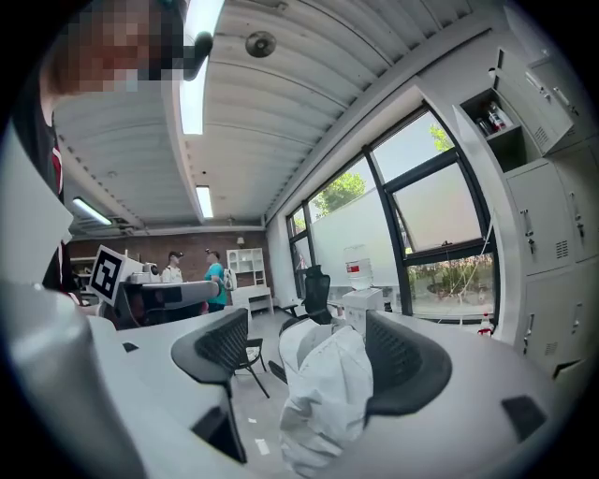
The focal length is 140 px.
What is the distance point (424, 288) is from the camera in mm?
1300

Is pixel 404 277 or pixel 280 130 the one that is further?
pixel 280 130

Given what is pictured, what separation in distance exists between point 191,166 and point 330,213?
8.851ft

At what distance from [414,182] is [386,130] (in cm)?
83.6

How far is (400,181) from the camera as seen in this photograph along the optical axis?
1396mm

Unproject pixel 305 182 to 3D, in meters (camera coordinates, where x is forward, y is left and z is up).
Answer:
(2.662, -0.110, 1.154)

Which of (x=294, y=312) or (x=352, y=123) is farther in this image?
(x=294, y=312)

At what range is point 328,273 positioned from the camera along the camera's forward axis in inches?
113.34

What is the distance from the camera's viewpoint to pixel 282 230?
4056 millimetres

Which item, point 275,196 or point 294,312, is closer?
point 294,312

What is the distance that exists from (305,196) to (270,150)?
4.449 feet

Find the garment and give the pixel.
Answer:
[323, 398]

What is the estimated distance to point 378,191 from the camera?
1.64 m

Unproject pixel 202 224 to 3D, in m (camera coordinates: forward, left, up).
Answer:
(3.941, 3.062, 0.524)

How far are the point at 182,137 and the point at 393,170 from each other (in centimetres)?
283.9

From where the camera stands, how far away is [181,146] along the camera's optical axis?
52.88 inches

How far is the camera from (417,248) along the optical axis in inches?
55.41

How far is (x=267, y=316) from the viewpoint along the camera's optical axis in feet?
12.34
